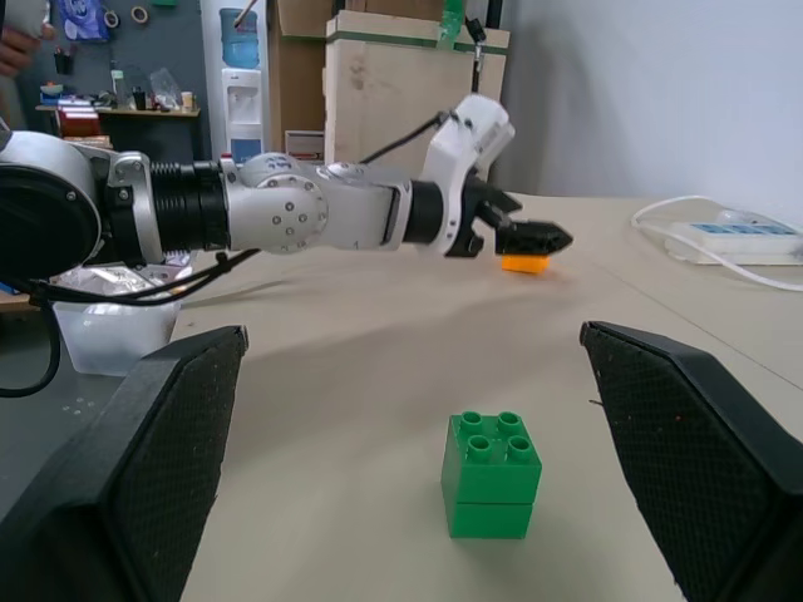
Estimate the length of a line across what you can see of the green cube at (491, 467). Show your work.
Physical span ≈ 4.9 cm
Opposite edges: (491, 415), (491, 538)
Span in pixels = 538 − 415 = 123 px
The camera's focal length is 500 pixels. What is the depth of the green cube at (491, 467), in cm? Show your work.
Distance = focal length × physical span ÷ span in pixels = 500 × 4.9 ÷ 123 = 19.9 cm
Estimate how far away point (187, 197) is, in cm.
28.8
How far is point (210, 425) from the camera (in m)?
0.082
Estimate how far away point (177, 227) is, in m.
0.288
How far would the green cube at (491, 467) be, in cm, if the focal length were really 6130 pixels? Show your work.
Distance = focal length × physical span ÷ span in pixels = 6130 × 4.9 ÷ 123 = 244.2 cm
